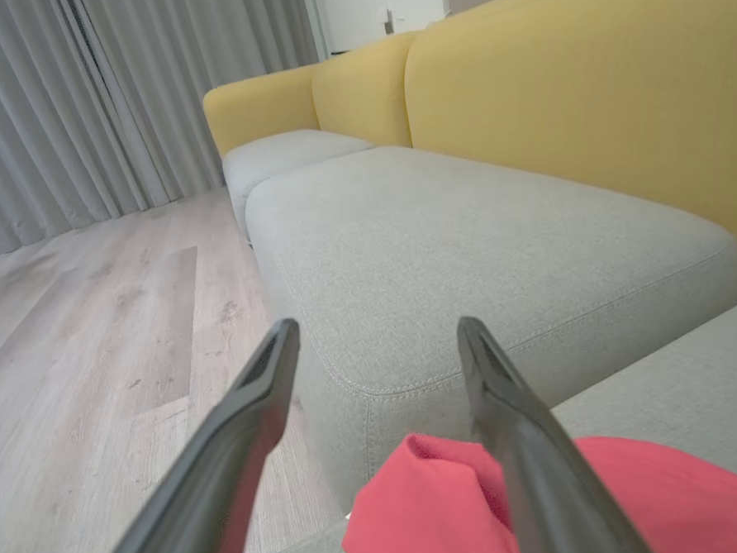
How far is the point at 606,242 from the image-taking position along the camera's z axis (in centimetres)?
47.0

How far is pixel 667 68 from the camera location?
0.551 metres

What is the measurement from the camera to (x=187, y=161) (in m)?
3.068

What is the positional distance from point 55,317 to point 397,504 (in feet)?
6.127

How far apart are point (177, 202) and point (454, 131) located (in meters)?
2.563

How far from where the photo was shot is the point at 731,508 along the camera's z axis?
15.6cm

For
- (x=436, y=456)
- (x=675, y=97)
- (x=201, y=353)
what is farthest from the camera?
(x=201, y=353)

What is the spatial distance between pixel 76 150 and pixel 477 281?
3286mm

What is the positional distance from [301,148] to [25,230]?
8.073 ft

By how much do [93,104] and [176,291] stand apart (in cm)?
206.2

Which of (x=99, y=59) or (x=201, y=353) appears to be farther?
(x=99, y=59)

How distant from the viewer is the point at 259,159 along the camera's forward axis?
5.457ft

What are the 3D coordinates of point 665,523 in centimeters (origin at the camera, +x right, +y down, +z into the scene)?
(12.6, 10.5, 15.8)

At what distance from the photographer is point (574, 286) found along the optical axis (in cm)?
42.1

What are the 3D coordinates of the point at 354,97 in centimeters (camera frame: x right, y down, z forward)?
(-6.0, -74.9, 172.9)

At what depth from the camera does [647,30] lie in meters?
0.564

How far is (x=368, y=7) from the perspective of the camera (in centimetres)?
206.2

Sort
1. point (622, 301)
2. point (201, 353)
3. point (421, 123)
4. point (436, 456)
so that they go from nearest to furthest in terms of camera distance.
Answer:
point (436, 456)
point (622, 301)
point (201, 353)
point (421, 123)

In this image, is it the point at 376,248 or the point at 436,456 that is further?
the point at 376,248

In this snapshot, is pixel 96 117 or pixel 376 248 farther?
pixel 96 117

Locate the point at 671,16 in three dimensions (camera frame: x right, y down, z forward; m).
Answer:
(0.406, -0.350, 0.530)

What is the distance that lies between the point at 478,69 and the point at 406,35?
1.725 ft

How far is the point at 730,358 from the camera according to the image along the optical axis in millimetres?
271
